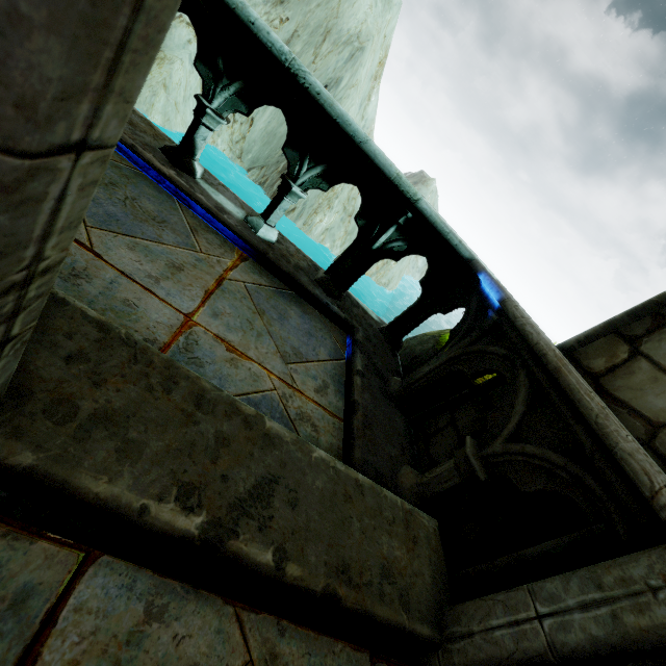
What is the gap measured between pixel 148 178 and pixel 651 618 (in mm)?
3759

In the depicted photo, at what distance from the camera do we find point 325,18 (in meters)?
19.1

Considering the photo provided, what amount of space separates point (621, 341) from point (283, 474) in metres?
2.10

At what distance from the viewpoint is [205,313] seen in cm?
220

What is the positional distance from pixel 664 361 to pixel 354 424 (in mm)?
1805

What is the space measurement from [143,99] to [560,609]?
21938 mm

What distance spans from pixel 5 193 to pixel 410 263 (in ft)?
128

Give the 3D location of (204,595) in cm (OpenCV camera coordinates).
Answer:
(-42, 85, 108)

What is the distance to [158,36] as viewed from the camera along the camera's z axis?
17.8 inches

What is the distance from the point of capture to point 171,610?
1.00 metres

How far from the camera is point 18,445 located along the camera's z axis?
912 millimetres

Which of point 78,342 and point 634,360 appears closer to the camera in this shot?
point 78,342

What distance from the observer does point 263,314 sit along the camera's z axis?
8.75ft

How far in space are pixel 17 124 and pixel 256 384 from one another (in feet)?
6.07

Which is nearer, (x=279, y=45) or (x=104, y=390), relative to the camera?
(x=104, y=390)

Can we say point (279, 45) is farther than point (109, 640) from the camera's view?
Yes

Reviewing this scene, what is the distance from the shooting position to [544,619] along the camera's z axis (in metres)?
1.28

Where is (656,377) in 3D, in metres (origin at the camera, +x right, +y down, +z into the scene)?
(1.71, 0.23, 1.77)

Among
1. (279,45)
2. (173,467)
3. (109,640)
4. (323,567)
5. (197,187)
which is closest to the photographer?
(109,640)

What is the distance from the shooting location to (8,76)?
332 millimetres

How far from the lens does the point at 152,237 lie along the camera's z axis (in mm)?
2311

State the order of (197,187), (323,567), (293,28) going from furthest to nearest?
1. (293,28)
2. (197,187)
3. (323,567)

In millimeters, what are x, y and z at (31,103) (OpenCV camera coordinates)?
(-323, -246, 357)
